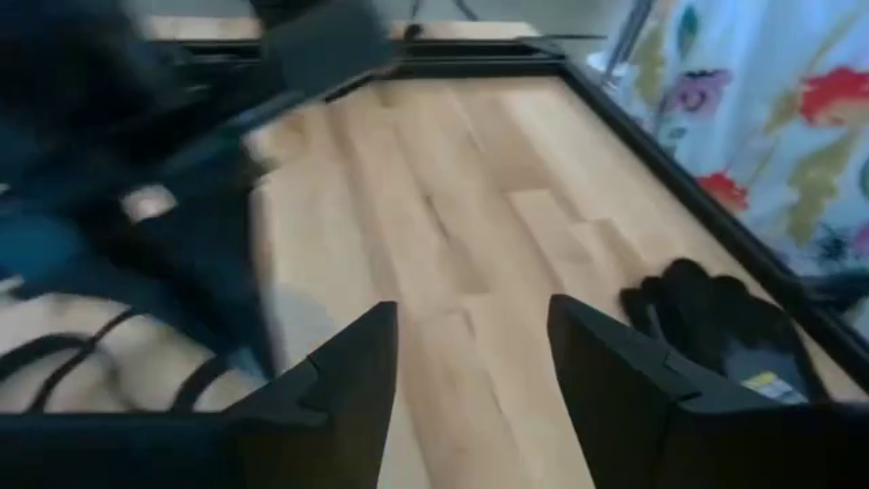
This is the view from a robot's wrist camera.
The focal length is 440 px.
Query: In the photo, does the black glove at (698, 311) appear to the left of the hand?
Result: Nope.
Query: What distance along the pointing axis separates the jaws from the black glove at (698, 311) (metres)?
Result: About 0.191 m.
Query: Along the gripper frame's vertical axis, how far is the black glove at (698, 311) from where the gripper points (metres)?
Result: Down: 0.104 m.
